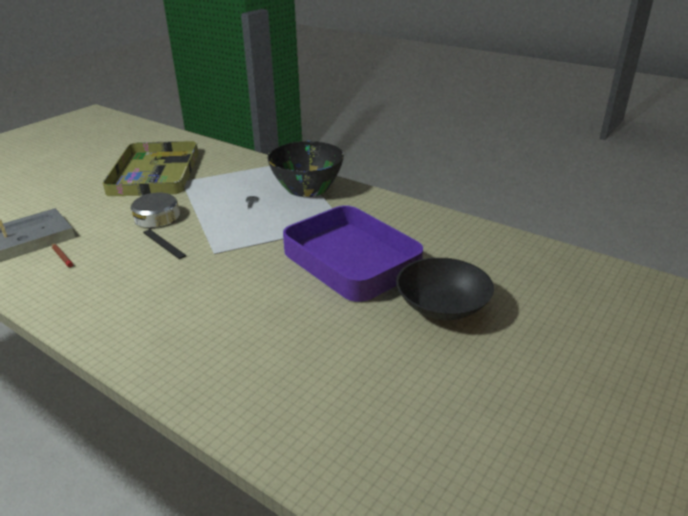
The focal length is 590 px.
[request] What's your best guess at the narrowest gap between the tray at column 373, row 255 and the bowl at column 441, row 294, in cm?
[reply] ~0.7 cm
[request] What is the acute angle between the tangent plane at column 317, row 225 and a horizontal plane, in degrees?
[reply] ~90 degrees
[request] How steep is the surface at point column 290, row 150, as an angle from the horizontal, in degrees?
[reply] ~74 degrees
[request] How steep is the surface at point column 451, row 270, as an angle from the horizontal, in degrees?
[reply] ~54 degrees
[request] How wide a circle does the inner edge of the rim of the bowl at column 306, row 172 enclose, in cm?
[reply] ~14.8 cm
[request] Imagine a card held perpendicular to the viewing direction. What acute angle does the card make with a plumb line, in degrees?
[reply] ~33 degrees
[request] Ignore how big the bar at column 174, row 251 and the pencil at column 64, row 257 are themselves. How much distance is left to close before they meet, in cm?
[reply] ~13.3 cm
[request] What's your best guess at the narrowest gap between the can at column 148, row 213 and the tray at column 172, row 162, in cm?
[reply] ~5.7 cm
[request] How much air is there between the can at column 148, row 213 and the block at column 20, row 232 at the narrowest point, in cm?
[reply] ~10.4 cm
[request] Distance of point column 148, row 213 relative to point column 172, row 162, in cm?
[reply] ~30.0 cm
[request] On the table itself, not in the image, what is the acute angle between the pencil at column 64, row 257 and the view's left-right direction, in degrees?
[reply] ~49 degrees
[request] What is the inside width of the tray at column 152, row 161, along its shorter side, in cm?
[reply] ~15.4 cm
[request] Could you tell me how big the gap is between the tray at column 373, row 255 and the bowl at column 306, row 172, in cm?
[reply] ~9.9 cm
